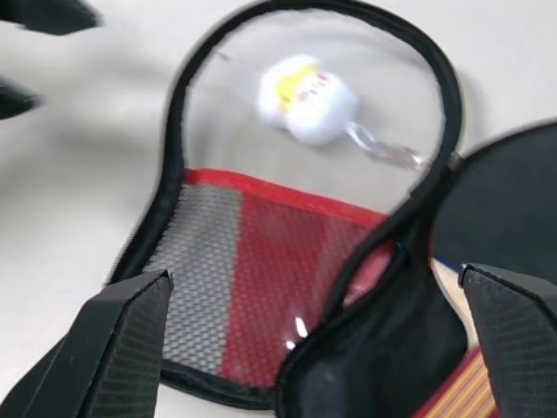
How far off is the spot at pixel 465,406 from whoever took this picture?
8.0 inches
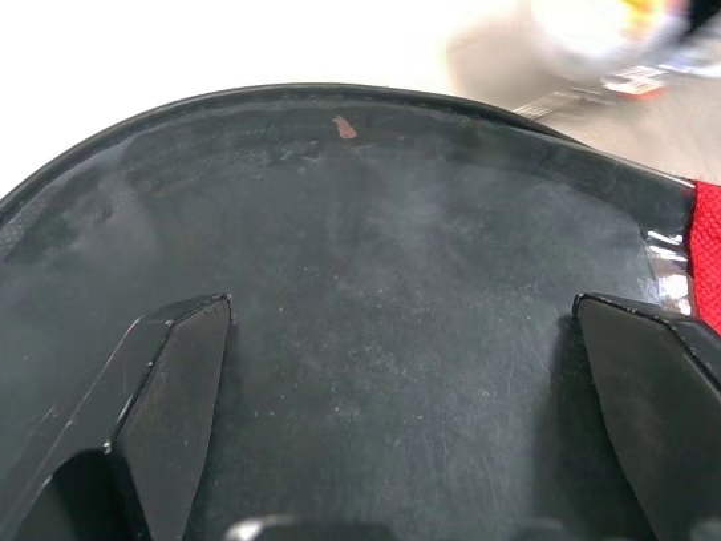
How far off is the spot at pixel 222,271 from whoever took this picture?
4.4 inches
